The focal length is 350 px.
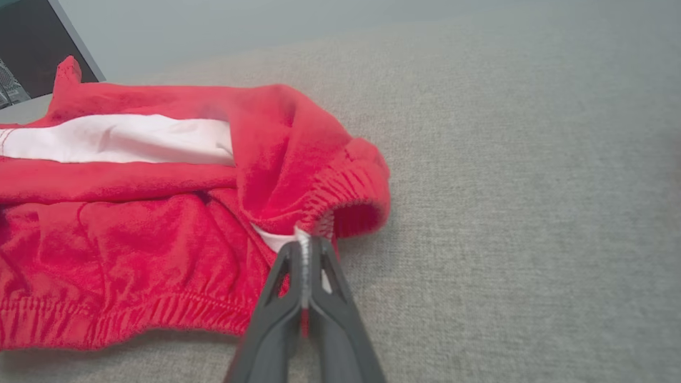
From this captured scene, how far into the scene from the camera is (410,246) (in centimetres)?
13.3

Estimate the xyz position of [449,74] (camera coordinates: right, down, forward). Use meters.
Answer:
(0.065, -0.070, 0.226)

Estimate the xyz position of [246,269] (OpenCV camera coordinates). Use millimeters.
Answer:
(-35, 29, 126)

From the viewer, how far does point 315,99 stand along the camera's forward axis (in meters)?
0.232

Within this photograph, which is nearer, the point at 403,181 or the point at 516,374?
the point at 516,374

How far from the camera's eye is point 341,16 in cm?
64.4

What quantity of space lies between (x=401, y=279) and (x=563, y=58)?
0.175m

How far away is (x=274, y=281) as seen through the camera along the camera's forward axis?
0.282 feet

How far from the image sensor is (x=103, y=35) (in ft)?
2.332

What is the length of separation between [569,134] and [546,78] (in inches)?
2.11

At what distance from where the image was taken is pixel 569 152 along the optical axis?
6.12 inches

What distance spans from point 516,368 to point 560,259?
41mm

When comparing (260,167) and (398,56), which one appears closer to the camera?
(260,167)

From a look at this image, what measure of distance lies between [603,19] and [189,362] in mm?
314

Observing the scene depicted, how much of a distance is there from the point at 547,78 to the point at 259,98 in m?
0.153

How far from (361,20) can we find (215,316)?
631 mm

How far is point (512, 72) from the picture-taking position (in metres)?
0.214

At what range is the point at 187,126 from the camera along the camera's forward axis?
0.168 meters

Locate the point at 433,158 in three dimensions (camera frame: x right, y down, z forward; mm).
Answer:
(41, -15, 166)

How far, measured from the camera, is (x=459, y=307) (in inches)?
4.47

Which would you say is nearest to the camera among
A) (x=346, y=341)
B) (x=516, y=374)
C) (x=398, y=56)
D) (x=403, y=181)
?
(x=346, y=341)

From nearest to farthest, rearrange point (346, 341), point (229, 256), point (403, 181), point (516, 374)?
point (346, 341) < point (516, 374) < point (229, 256) < point (403, 181)

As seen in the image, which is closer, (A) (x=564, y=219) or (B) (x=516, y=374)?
(B) (x=516, y=374)
